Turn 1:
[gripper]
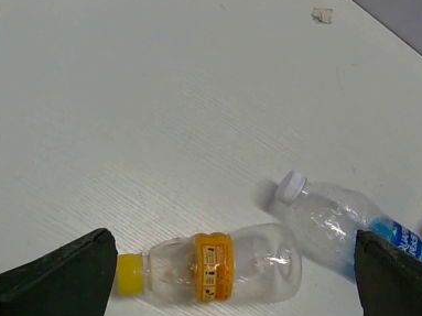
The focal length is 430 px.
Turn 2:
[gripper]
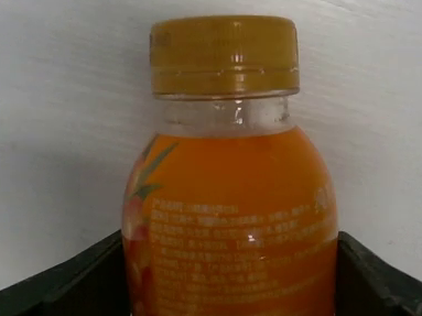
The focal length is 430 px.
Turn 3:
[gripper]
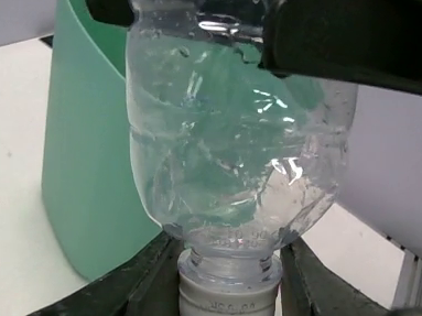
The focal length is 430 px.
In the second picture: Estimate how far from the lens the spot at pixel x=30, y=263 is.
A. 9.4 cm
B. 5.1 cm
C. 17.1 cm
C
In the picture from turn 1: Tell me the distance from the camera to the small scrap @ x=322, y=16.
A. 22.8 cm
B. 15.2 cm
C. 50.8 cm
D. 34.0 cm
C
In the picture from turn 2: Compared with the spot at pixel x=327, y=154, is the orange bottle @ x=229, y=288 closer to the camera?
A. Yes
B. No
A
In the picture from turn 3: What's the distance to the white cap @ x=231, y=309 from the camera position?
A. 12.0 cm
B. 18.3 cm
A
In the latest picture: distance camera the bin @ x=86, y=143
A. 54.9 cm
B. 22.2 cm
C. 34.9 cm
C
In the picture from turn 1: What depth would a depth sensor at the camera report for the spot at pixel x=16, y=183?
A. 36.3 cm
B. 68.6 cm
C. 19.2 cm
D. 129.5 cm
A
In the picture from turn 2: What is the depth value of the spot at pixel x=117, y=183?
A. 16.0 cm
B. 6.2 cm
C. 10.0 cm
A
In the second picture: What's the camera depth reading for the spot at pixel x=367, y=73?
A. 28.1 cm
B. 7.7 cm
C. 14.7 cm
C
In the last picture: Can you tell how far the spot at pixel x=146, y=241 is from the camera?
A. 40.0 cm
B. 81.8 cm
A
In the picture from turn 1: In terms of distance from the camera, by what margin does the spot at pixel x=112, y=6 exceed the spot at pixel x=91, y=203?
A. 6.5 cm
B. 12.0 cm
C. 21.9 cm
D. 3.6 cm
A
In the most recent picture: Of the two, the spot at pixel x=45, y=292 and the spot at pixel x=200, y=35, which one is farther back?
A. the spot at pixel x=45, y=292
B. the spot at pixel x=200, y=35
A
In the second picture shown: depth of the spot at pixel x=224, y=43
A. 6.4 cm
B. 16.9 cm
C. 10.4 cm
C
